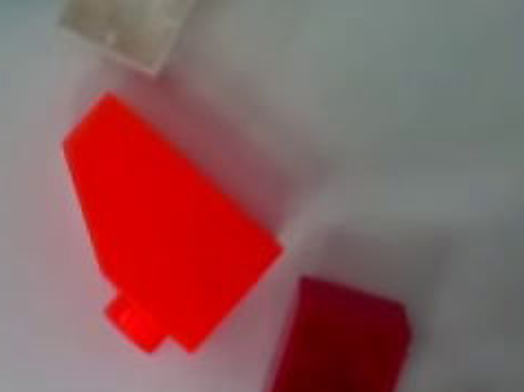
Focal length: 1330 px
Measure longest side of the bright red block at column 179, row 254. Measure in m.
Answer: 0.029
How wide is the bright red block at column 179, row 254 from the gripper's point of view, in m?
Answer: 0.018
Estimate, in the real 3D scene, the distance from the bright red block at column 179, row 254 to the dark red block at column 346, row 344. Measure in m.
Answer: 0.026
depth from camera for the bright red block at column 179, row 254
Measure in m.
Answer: 0.177
